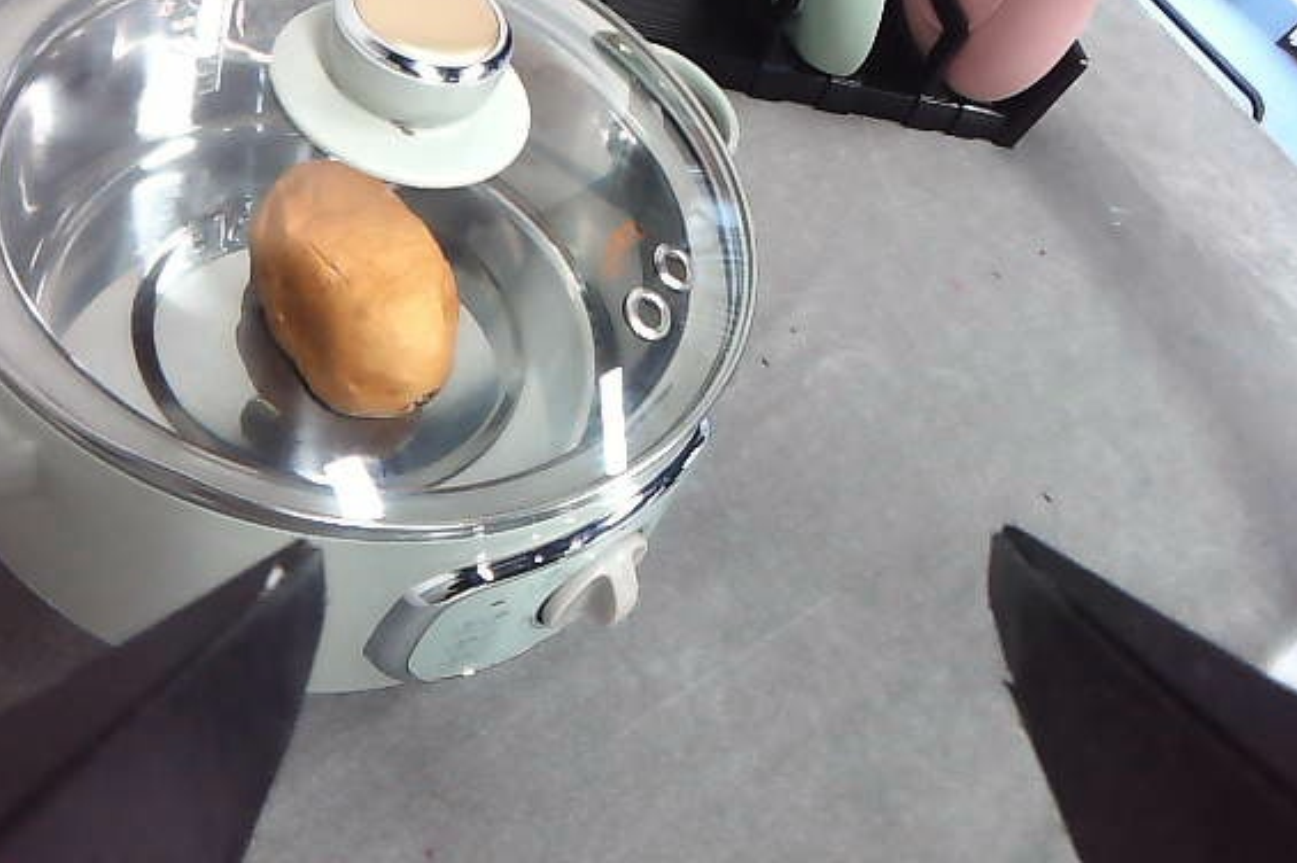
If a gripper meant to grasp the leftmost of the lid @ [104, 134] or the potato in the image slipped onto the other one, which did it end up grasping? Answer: the potato
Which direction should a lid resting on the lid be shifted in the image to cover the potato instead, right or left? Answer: right
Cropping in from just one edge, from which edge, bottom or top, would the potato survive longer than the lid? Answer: top
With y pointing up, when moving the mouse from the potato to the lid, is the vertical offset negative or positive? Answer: positive
